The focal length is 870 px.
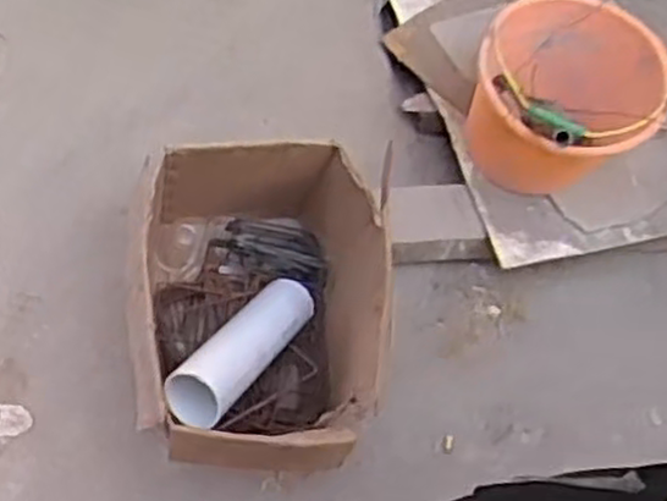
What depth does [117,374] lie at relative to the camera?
57.30 inches

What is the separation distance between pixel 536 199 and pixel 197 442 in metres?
0.763

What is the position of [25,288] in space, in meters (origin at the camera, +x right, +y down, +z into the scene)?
(-0.565, 0.071, 1.530)

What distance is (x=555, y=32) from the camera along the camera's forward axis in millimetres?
1589

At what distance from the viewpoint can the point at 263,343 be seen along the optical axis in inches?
51.04

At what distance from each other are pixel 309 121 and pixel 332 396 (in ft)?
1.695

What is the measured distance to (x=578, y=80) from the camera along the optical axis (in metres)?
1.578

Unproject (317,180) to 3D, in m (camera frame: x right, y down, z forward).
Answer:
(-0.031, -0.110, 1.397)

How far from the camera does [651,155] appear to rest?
5.483 ft

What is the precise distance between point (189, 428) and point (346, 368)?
1.208ft

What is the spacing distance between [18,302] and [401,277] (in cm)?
69.3

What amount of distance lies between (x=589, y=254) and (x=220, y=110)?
69.9 centimetres

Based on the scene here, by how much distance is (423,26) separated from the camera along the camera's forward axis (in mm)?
1774

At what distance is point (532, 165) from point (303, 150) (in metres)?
0.462

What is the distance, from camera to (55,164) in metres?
1.561

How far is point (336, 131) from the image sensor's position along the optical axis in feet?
5.458

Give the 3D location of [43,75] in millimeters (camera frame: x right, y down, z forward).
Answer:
(-541, -331, 1570)

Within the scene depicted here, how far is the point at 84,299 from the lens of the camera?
1.562 m
